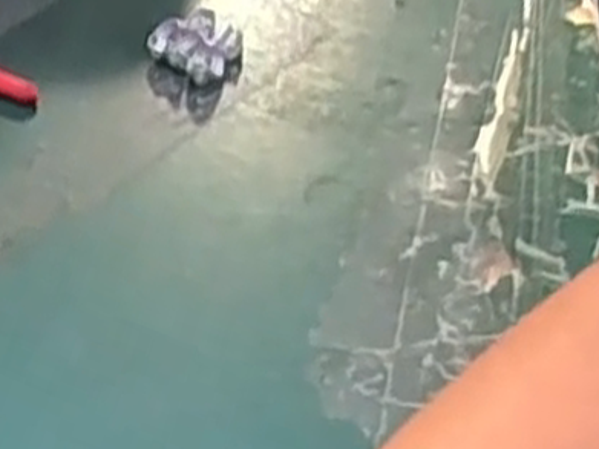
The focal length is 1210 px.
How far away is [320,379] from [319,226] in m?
0.066

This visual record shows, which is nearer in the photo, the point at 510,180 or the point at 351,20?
the point at 510,180

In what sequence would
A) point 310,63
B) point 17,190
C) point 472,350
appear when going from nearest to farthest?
point 472,350, point 17,190, point 310,63

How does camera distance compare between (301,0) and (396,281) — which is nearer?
(396,281)

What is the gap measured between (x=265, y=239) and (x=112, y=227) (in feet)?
0.173

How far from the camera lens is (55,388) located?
0.367 metres

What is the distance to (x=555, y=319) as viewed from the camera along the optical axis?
0.310m

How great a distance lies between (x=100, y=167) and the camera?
437mm

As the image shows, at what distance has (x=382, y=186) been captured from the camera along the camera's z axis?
1.444 feet

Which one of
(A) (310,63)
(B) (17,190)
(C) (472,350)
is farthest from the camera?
(A) (310,63)

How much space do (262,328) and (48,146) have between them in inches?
4.65

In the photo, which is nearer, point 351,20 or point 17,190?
point 17,190

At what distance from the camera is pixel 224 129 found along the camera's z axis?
455 mm

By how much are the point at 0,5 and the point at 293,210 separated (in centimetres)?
17.3

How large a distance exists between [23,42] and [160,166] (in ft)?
0.315

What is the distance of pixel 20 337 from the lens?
38.1 cm

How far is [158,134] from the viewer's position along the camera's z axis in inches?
17.73

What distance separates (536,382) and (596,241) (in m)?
0.148

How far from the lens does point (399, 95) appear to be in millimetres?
480

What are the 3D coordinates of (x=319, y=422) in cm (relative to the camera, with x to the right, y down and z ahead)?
(0.6, 5.9, 36.3)

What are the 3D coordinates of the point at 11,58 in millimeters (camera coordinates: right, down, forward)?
(-113, -65, 475)

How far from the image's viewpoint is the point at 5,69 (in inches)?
18.37

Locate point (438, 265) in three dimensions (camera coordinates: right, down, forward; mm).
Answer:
(47, 14, 412)
